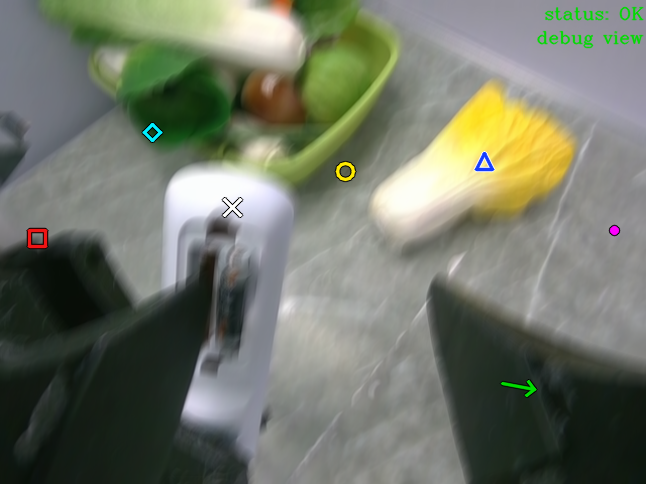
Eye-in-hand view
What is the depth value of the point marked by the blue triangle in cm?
39.9
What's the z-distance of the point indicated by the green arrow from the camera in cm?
7.2
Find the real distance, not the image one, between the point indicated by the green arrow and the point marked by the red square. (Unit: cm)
57.5
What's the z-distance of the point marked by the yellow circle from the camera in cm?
50.5
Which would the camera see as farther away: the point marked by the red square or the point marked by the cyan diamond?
point marked by the red square
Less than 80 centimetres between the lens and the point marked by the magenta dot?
Yes
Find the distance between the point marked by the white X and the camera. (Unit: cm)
12.8
